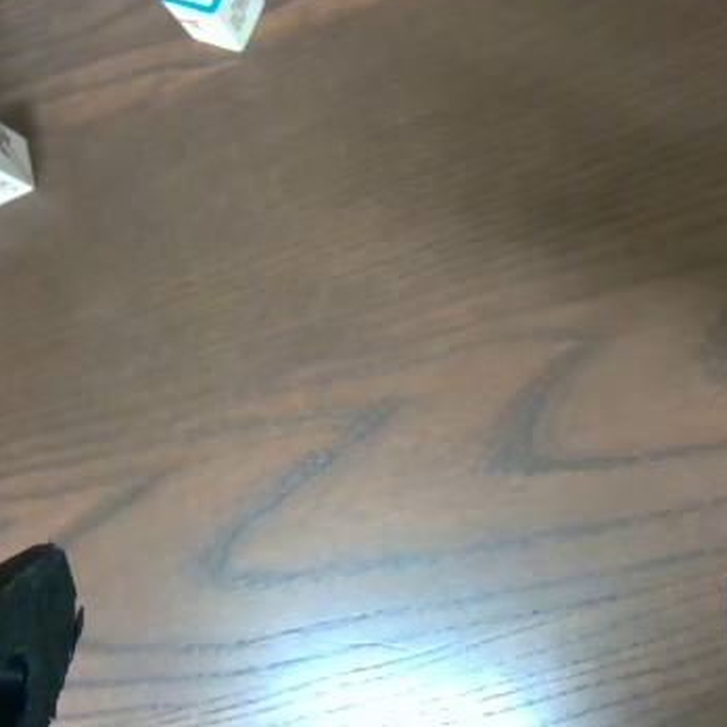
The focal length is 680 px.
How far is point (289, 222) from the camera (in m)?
0.306
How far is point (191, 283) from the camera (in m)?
0.313
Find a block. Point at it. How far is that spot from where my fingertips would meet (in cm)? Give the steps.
Where the fingertips would meet: pixel (391, 597), depth ≈ 9.5 cm
Block: pixel (205, 15), depth ≈ 30.1 cm
Ahead = object depth - fingertip depth = 30.1 - 9.5 = 20.6 cm
Right of the fingertips ≈ -8.3 cm
Down from the fingertips ≈ -18.3 cm
Distance = √(ahead² + right² + down²) = √(20.6² + (-8.3)² + (-18.3)²) = 28.8 cm
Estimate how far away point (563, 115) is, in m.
0.287
